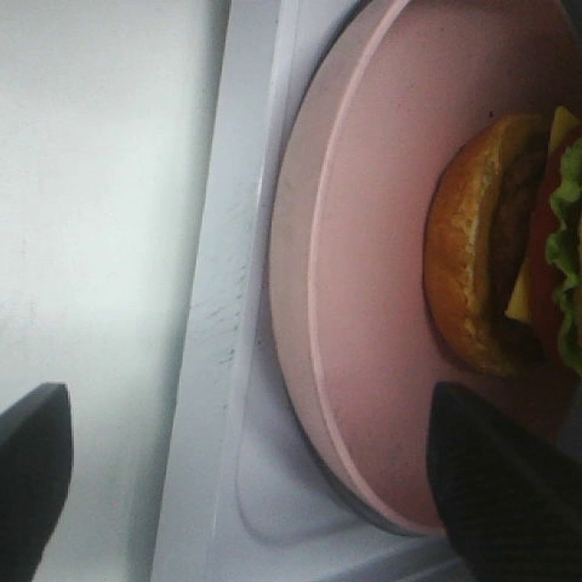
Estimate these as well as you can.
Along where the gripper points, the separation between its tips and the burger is 10.6cm.
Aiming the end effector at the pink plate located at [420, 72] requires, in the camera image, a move up.
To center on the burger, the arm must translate right.
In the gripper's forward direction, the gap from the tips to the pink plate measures 15.0cm.
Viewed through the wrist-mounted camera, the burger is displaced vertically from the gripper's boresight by 0.7cm up.
